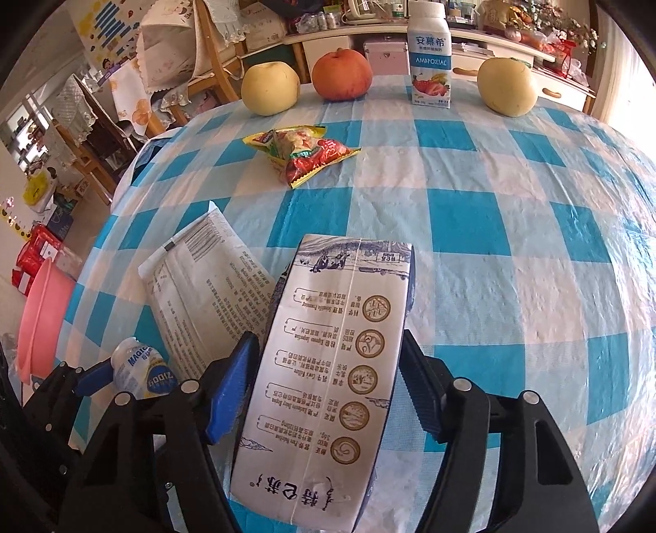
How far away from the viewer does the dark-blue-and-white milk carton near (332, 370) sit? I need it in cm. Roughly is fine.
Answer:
approx. 9 cm
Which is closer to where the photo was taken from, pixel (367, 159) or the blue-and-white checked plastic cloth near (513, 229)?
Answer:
the blue-and-white checked plastic cloth near (513, 229)
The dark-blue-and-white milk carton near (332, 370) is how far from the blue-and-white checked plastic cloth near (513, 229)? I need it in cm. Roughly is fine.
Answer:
approx. 15 cm
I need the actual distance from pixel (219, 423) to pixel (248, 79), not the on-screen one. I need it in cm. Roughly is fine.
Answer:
approx. 35 cm
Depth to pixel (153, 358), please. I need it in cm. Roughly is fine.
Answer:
approx. 13 cm
